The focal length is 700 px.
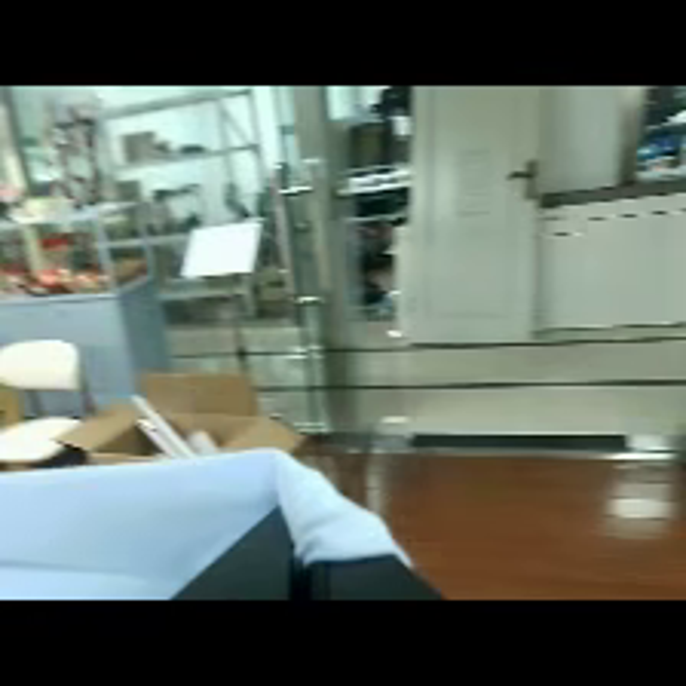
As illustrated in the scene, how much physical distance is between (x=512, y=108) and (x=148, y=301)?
1.389 meters

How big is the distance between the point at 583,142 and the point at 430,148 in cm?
39.4

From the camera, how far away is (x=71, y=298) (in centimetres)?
260.0

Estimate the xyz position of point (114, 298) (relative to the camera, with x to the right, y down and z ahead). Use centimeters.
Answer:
(-66.7, -30.6, 256.7)

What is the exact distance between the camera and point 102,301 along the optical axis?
257.8cm

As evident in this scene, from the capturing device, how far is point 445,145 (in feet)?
6.316

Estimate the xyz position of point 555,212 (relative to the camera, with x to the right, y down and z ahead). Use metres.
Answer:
(0.736, -0.484, 2.005)

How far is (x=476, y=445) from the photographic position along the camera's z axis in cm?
294.1

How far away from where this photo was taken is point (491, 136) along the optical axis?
6.181ft

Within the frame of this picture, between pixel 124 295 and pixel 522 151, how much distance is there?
1441 millimetres

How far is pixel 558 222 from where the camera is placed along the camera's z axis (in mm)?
2013

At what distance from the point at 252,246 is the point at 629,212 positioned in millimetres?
1122

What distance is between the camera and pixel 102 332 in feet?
8.616

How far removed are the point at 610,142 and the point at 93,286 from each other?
1749 millimetres

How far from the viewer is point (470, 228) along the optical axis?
6.599 ft

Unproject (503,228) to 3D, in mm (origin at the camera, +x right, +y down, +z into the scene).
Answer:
(584, -437, 1991)

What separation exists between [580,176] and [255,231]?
977mm

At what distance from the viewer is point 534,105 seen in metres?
1.840
